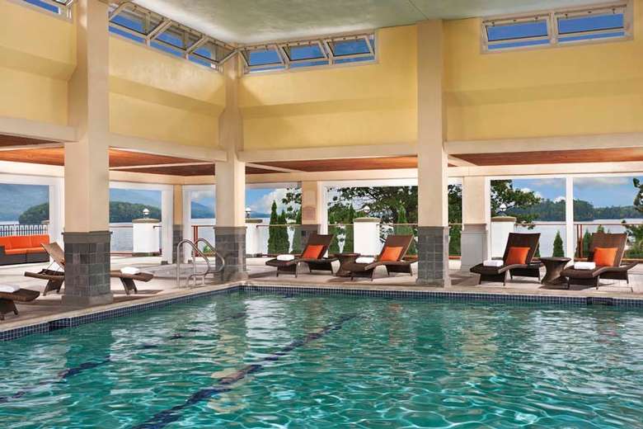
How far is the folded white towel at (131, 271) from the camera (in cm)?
1255.1
